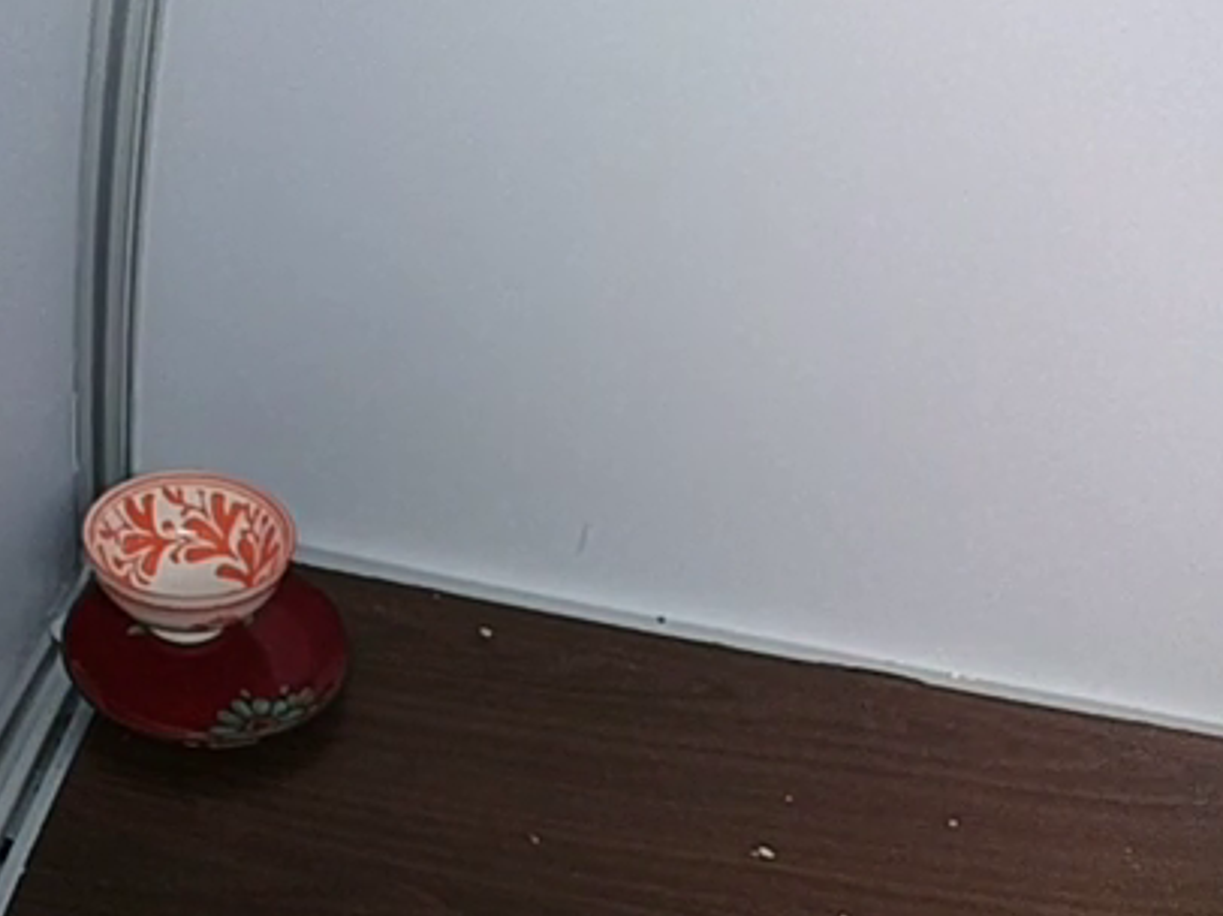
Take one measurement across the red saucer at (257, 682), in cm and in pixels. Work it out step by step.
True span: about 14.9 cm
Opposite edges: (71, 671), (348, 654)
Apparent span = sqrt((348 - 71)^2 + (671 - 654)^2) = 278 px
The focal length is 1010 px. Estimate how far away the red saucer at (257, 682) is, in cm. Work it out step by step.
Distance from the camera = focal length * true span / apparent span = 1010 * 14.9 / 278 = 54.1 cm
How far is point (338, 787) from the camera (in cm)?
49.1
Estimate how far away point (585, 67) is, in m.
0.492
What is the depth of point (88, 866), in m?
0.415
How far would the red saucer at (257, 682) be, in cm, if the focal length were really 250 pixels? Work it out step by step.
Distance from the camera = focal length * true span / apparent span = 250 * 14.9 / 278 = 13.4 cm
